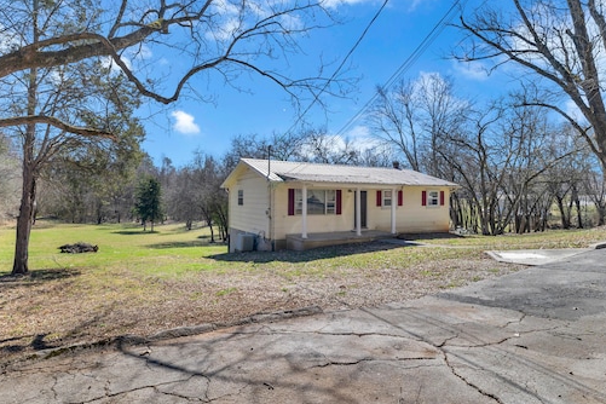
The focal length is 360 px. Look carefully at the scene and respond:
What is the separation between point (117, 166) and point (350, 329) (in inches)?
413

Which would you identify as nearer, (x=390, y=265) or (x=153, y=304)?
(x=153, y=304)

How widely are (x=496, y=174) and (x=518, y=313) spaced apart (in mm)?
26603

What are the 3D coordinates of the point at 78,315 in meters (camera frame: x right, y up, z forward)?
(-3.13, -1.57, 4.81)

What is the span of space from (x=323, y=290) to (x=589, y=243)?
917cm

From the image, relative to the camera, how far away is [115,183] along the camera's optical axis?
12.3m

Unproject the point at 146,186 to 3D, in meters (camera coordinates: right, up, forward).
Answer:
(-18.25, 1.75, 40.75)

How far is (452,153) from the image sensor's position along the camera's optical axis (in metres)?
30.2

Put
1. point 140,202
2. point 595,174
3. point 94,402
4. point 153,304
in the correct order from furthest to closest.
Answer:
point 140,202, point 595,174, point 153,304, point 94,402

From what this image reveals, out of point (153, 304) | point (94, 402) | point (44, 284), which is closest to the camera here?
point (94, 402)

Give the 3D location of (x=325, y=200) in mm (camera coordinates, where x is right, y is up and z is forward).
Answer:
(921, 77, 15534)

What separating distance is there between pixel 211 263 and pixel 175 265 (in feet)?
3.82

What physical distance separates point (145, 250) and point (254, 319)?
19847mm

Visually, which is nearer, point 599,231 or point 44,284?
point 44,284

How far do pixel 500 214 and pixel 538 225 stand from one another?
218 inches

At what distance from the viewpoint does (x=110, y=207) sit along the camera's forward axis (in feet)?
178

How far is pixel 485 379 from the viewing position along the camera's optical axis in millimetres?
3068

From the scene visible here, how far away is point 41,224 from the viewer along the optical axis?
4863 centimetres

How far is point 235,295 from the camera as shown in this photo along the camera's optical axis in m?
6.07

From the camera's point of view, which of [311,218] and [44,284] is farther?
[311,218]

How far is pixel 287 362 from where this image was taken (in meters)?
3.27

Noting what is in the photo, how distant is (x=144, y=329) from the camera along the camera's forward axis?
4.10 meters

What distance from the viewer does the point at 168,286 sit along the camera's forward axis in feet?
23.0
